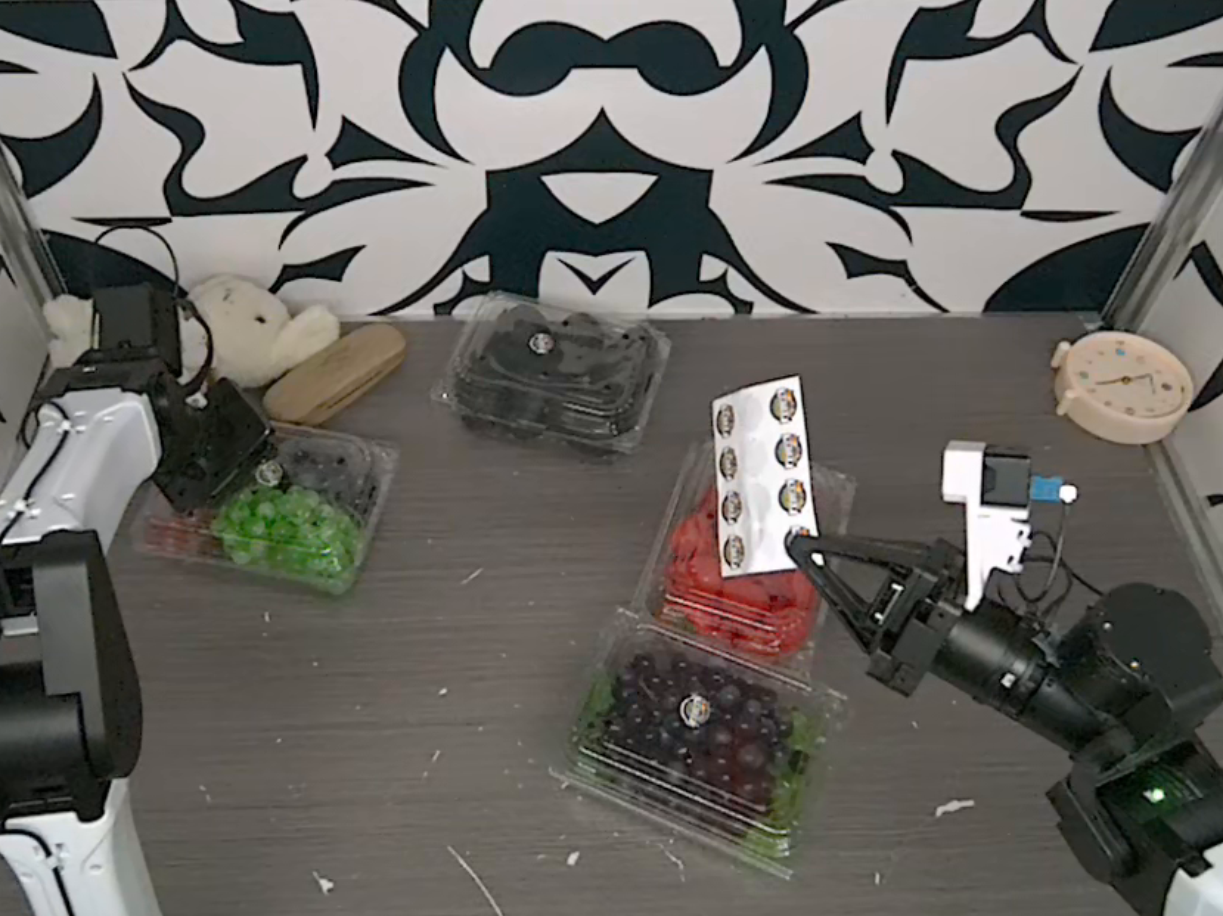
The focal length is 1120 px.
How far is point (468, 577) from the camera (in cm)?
102.6
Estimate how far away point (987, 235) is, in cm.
119.6
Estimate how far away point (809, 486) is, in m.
0.69
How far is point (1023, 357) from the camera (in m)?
1.20
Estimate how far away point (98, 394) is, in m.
0.69
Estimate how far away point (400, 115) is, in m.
1.08
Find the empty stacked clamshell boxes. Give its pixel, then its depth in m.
(527, 359), 1.090 m
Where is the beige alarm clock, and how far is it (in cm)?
(1111, 385), 114.0 cm
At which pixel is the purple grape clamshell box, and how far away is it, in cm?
(728, 753), 84.2 cm
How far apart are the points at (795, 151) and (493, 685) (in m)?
0.60
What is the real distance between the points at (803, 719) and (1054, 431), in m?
0.46
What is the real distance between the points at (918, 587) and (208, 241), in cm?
84.7
